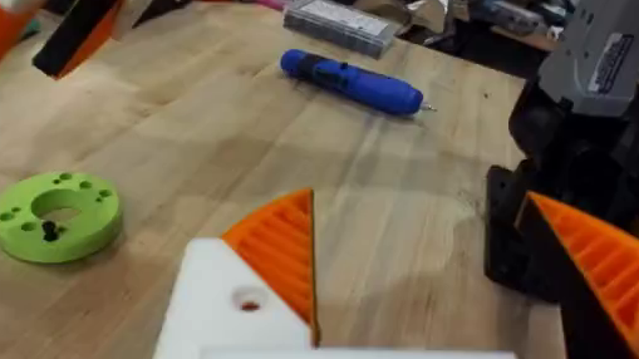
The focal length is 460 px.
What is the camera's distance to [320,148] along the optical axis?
1.742ft

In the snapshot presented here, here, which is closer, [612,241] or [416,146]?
[612,241]

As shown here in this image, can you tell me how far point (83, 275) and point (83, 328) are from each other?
0.04 m

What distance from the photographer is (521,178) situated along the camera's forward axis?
0.45 meters

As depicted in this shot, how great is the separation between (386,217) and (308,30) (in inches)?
18.66

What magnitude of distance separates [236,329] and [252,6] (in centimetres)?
83.7

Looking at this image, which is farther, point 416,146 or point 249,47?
point 249,47

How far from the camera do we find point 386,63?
0.80 m

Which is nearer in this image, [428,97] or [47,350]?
[47,350]

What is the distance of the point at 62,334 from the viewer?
0.28 metres

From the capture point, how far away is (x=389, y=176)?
516mm

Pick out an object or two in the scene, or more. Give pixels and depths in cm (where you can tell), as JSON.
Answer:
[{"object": "screwdriver", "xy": [349, 82], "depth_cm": 62.7}, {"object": "lime-green disc", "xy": [54, 215]}]

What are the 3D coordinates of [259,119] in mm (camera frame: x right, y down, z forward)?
(-73, -71, 548)

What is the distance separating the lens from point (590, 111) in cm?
37.2

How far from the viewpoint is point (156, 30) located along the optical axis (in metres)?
0.69

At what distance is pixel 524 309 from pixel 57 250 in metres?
0.38

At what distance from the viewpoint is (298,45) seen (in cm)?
76.9

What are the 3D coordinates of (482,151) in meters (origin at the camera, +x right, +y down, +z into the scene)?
(0.217, -0.037, 0.616)
